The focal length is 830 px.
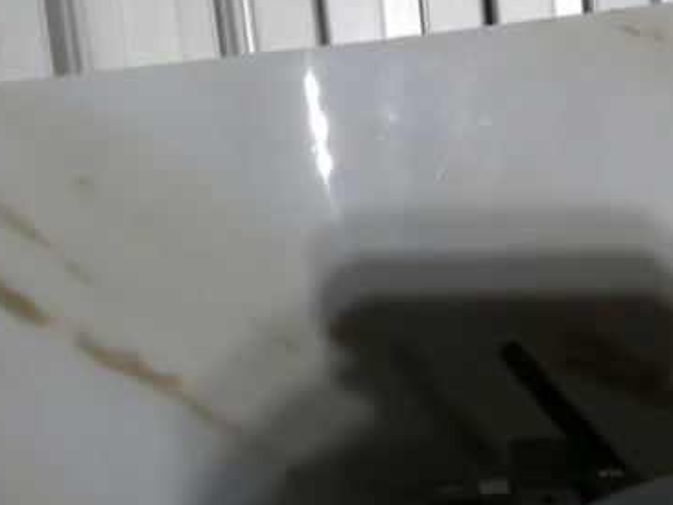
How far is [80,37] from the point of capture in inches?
9.13

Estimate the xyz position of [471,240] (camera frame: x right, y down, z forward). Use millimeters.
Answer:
(38, -3, 231)

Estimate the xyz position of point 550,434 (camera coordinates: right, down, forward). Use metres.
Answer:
(0.061, 0.052, 0.233)

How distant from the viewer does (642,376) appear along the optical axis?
23.2 cm

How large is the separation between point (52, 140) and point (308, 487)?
118 mm

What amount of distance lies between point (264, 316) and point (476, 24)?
0.10 m

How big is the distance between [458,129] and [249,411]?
3.85 inches

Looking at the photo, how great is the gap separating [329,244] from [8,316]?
3.52 inches

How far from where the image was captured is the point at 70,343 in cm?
23.6

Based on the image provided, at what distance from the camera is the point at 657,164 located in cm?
22.8

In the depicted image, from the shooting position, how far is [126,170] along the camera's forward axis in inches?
9.17

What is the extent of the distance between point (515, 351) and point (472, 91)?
0.07 metres

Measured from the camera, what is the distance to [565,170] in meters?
0.23

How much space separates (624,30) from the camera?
8.92 inches

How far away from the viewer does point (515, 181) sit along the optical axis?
0.23 metres

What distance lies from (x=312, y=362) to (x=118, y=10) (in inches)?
4.28

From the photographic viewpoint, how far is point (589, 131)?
0.749 feet

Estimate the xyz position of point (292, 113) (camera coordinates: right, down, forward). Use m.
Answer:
(-0.012, -0.038, 0.231)
